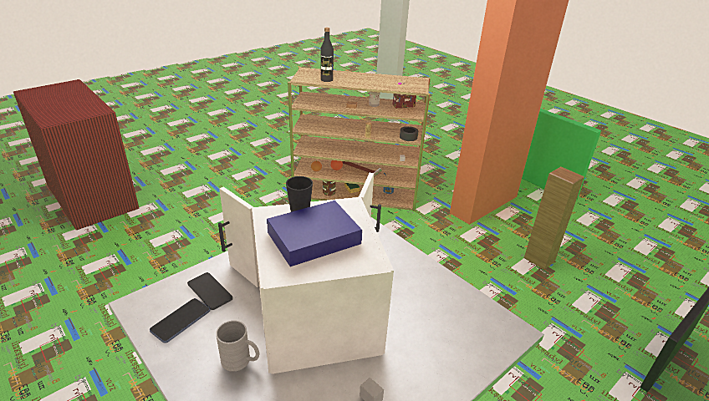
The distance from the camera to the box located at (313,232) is 4 feet.
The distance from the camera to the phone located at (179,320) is 4 feet.
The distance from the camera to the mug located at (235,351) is 4 feet.
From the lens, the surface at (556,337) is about 8 feet away.
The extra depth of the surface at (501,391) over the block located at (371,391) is 3 feet.
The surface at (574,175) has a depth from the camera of 8 feet.
